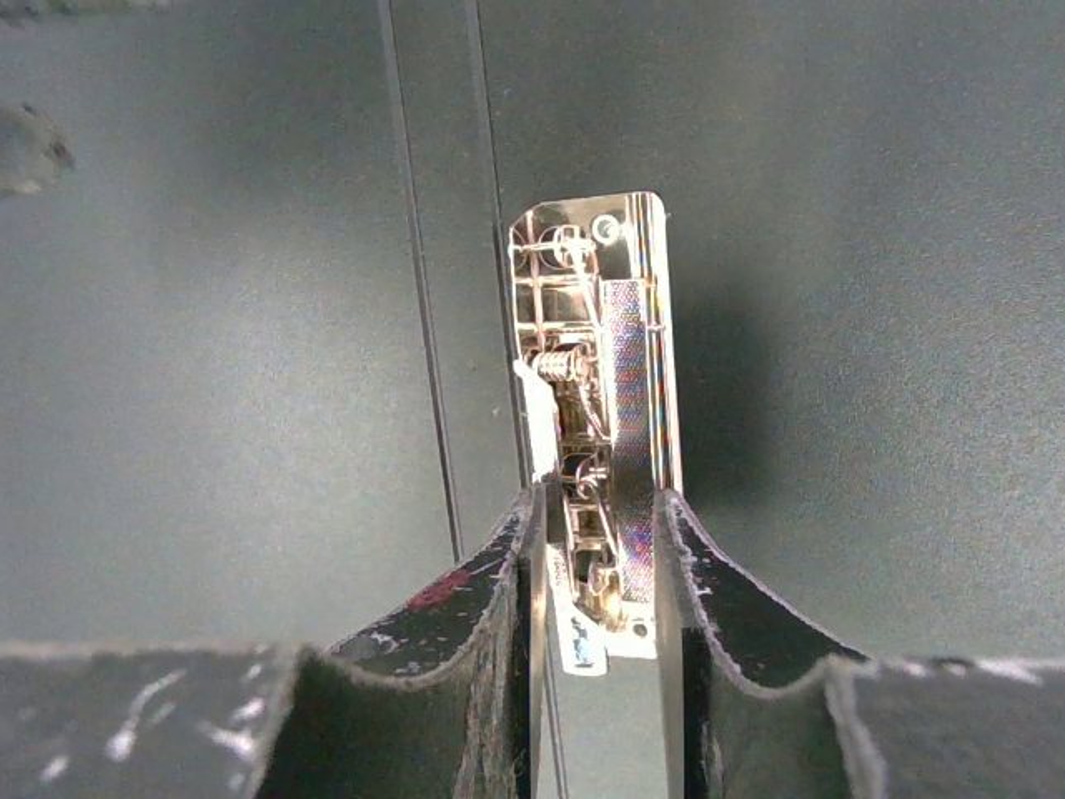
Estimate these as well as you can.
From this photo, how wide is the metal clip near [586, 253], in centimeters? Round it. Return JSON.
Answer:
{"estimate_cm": 3}
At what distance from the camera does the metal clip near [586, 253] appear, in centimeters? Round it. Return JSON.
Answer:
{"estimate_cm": 14}
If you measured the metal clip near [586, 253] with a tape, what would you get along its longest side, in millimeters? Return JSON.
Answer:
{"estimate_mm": 96}
